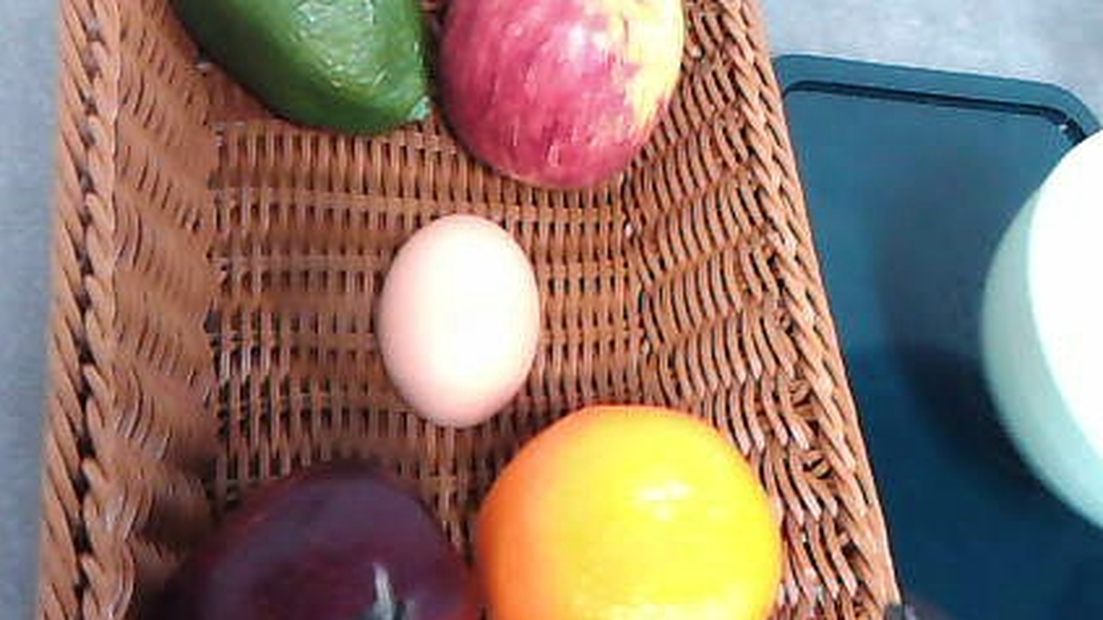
the egg width (real): 4.3cm
the orange depth from viewpoint: 27.9cm
the basket camera distance: 33.8cm
